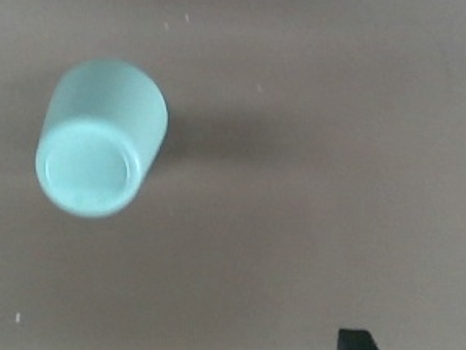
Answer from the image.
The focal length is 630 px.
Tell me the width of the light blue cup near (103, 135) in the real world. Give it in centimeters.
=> 6.3
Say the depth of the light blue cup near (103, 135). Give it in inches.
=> 12.6
